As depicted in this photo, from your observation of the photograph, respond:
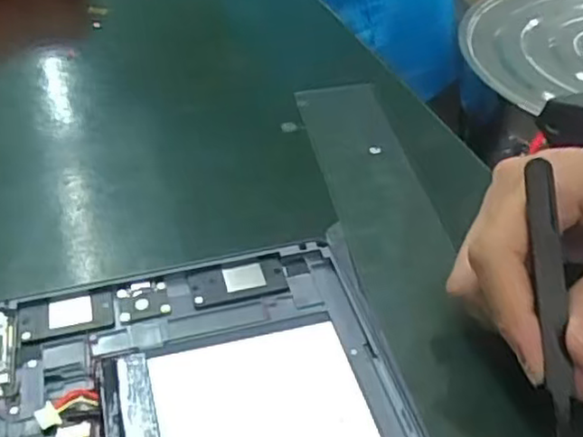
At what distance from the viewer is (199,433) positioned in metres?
0.230

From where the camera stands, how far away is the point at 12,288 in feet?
1.016

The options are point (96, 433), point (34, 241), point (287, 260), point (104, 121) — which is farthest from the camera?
point (104, 121)

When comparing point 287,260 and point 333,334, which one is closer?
point 333,334

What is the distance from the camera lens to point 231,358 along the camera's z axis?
253mm

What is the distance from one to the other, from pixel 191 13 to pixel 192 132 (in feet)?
1.632

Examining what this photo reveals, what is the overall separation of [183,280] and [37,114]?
0.612 feet

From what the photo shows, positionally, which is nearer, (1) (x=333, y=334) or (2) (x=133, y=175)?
(1) (x=333, y=334)

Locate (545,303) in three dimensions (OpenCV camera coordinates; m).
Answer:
(0.090, 0.030, 0.245)

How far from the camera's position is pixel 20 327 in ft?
0.850

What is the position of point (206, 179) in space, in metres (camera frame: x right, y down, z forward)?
(-0.048, -0.022, 0.369)

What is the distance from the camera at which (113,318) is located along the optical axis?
0.864 ft

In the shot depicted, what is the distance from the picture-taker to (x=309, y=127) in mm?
395

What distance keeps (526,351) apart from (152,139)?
0.244 metres

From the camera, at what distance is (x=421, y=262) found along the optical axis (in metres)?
0.324

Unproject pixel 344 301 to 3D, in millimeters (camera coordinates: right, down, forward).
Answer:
(21, 33, 271)

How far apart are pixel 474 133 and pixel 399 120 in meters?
0.669

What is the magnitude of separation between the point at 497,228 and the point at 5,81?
355 millimetres

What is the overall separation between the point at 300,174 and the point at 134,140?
10.2cm

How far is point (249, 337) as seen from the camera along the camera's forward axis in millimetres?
259

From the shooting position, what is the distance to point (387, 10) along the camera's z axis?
93.2cm

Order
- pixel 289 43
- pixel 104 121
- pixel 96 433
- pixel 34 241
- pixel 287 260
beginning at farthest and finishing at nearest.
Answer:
pixel 289 43
pixel 104 121
pixel 34 241
pixel 287 260
pixel 96 433

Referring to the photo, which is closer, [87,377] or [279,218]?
[87,377]
